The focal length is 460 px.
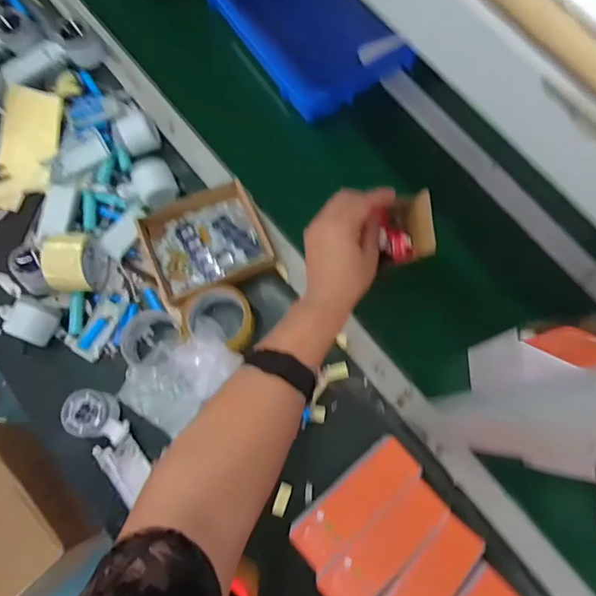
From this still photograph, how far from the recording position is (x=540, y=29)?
16.1 centimetres

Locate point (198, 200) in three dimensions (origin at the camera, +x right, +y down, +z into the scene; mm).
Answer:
(-150, -149, 714)

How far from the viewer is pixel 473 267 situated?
756mm

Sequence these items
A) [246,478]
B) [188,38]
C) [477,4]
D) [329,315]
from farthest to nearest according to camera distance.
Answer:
[188,38], [329,315], [246,478], [477,4]

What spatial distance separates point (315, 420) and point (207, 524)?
311mm

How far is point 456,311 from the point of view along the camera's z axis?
77.4 centimetres

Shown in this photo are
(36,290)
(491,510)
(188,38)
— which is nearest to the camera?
(491,510)

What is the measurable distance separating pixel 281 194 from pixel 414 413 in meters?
0.582

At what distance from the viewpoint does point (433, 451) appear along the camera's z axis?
0.633 m

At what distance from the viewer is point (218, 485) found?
36.5 cm

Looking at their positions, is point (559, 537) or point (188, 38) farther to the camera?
point (188, 38)

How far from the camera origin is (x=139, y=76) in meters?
0.810

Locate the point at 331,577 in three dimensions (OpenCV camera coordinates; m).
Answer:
(0.041, 0.334, 0.538)

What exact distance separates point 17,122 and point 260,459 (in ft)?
2.175

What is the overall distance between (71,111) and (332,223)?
527mm

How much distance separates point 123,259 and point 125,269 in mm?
18

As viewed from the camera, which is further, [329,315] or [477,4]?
[329,315]

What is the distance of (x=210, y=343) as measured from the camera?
1.869 ft

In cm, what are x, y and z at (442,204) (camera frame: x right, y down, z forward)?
(23.7, -15.4, 74.6)

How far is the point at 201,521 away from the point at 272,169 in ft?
2.579

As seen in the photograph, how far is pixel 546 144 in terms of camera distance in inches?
7.66

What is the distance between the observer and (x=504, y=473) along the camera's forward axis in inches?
26.39

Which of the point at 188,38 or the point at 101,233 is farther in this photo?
the point at 188,38
